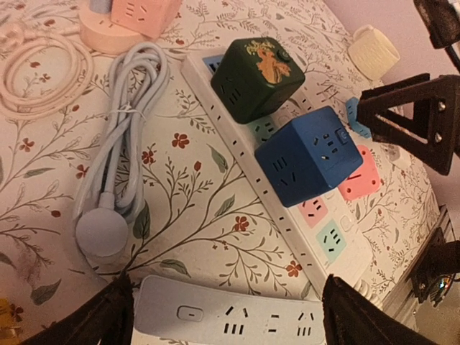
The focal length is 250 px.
up or down in the picture so the gripper points at the dark green cube socket located at 256,77
Answer:
up
Quick check: fingertips to the dark green cube socket located at 256,77, along the approach axis, how far? (Unit: cm)
Answer:
12.7cm
Determine if the end effector, advanced 5cm along its pointing direction, would still be short of the blue cube socket located at 310,156.
Answer:
yes
How far away from the viewer does the power strip located at 175,309 sit? (Unit: cm)
Answer:
14.8cm
How far left or right should I steer the arm to line up with the blue cube socket located at 310,156? (Unit: cm)
Answer:
5.7cm to the right
What up/down adjustment of the end effector, in its own frame, centers it on the power strip located at 175,309? (Unit: cm)
Answer:
6.4cm down
In the end effector frame, what up/down move lines me up with the blue cube socket located at 310,156? (Unit: cm)
Answer:
2.4cm up
